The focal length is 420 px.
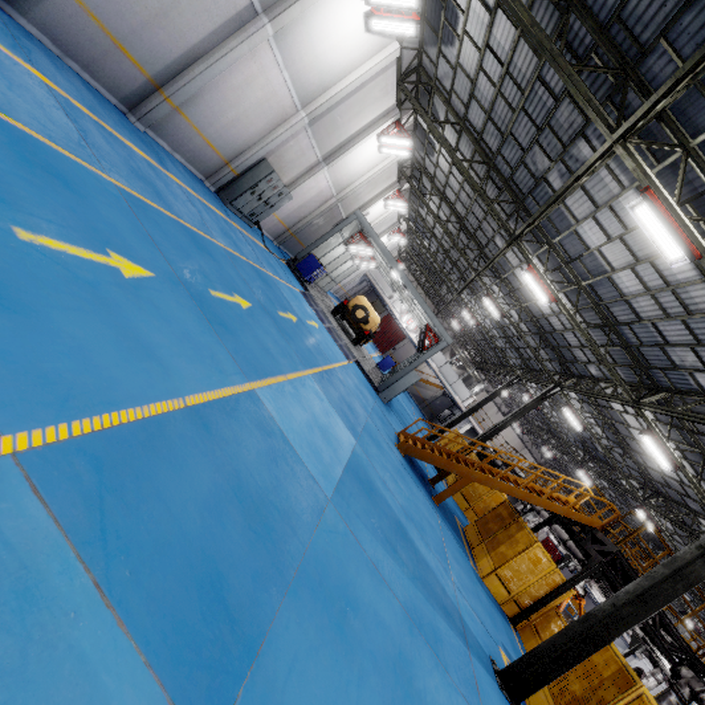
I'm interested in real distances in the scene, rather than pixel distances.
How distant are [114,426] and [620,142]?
9.74m

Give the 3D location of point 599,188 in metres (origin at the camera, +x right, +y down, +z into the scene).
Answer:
(6.81, -4.51, 11.18)

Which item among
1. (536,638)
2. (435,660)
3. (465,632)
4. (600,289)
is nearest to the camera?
(435,660)

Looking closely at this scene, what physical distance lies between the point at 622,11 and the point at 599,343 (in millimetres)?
12746

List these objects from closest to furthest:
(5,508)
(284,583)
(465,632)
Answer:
(5,508), (284,583), (465,632)

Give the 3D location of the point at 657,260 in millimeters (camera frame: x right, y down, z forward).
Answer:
(8210, -2483, 10877)

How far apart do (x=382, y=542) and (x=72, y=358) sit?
5693 mm

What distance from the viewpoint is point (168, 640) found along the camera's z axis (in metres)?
2.65

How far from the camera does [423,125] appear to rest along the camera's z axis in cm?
1955

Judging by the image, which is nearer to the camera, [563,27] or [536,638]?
[563,27]

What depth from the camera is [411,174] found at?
25.9 meters

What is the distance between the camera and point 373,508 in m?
8.10

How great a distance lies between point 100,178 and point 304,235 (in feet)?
60.5

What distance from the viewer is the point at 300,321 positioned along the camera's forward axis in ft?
46.4

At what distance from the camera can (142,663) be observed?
2428 millimetres

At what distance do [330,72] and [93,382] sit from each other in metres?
13.5

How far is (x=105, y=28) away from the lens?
845 centimetres

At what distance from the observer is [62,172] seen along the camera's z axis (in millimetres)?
5379

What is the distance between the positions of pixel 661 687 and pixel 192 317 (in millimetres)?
51360

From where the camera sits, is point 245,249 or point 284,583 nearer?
point 284,583

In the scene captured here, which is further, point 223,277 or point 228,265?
point 228,265

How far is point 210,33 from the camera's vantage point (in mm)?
9801

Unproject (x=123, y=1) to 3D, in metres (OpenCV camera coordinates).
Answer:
(-4.37, -6.74, 8.20)
